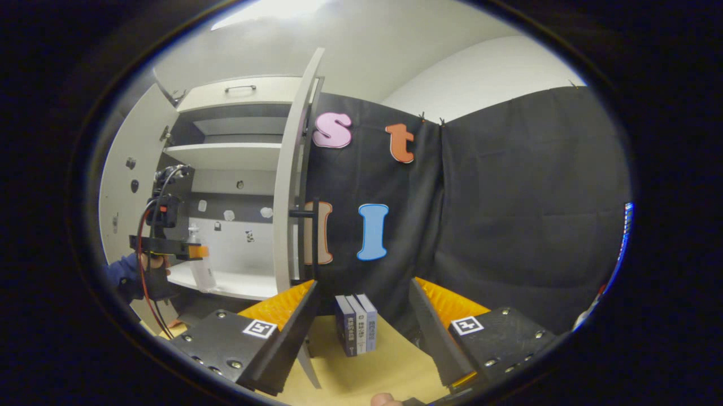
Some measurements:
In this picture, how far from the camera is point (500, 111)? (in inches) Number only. 25.1
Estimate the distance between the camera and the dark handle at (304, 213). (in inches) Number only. 8.8
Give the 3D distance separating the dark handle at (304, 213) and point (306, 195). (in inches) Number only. 21.4
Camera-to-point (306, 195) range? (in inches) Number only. 29.1
